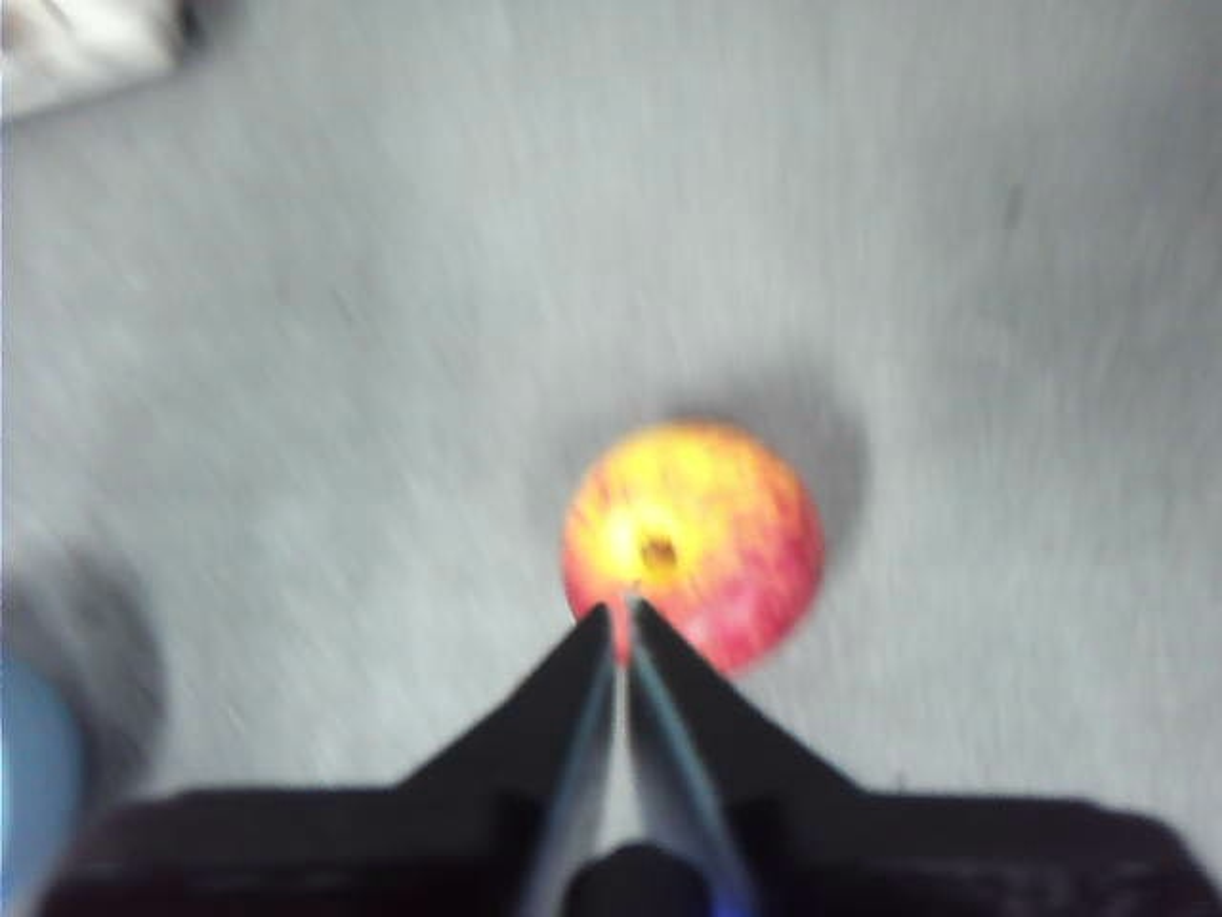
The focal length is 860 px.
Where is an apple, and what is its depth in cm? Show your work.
Pixel: (694, 520)
Opposite edges: (564, 529), (822, 559)
Size in pixels = sqrt((822 - 564)^2 + (559 - 529)^2) = 260 px
Actual size: about 7.6 cm
Depth = focal length * actual size / size in pixels = 860 * 7.6 / 260 = 25.1 cm
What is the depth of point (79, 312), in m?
0.397
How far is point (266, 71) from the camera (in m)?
0.382
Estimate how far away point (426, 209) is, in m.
0.346
